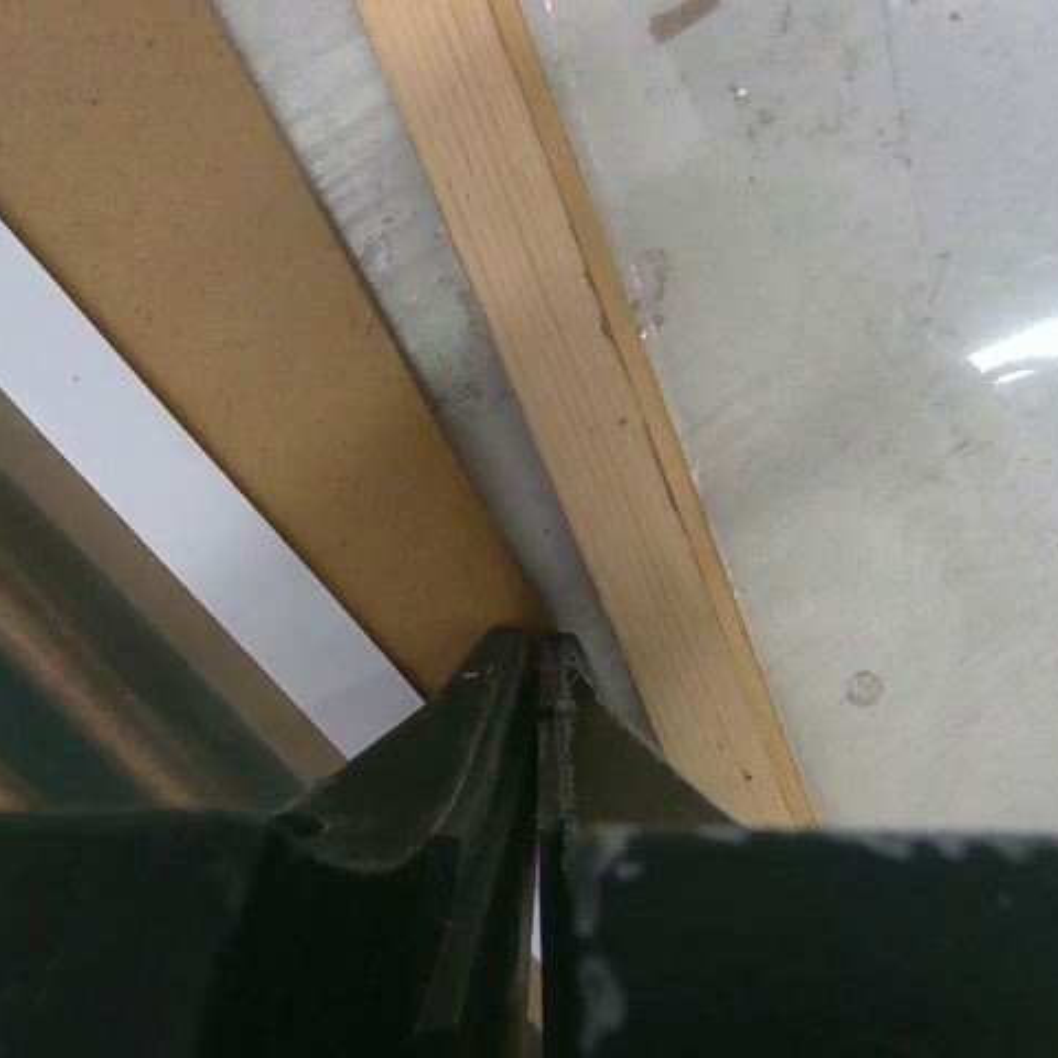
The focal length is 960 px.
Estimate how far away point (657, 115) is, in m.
0.134
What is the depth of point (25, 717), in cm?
14.8
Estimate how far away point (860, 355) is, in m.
0.147
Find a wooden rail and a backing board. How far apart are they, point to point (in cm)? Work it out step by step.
Wooden rail: at (565, 331), depth ≈ 13.4 cm
Backing board: at (168, 267), depth ≈ 13.1 cm
Difference in the image plane ≈ 5.5 cm
Depth difference = 13.4 - 13.1 = 0.3 cm
Straight-line distance = √(difference in the image plane² + depth difference²) = √(5.5² + 0.3²) = 5.5 cm
